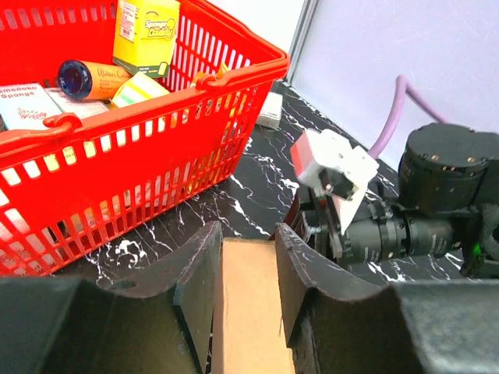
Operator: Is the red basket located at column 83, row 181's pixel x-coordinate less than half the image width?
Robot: yes
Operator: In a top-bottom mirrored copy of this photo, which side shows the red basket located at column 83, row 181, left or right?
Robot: left
